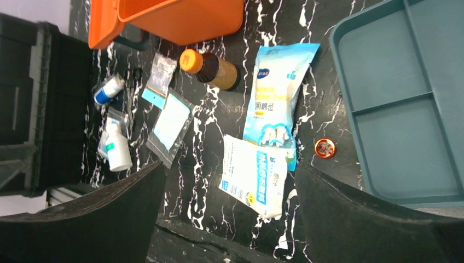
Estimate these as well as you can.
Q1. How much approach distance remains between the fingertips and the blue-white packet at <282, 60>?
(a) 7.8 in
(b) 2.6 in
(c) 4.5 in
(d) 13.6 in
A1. a

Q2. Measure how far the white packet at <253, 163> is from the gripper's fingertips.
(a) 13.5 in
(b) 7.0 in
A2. b

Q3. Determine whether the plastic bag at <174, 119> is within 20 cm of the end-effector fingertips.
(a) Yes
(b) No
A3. b

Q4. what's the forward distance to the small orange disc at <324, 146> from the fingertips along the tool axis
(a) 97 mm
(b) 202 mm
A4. a

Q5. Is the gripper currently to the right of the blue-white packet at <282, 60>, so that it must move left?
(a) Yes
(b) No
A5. b

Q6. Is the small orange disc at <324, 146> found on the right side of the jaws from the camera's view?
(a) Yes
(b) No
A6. a

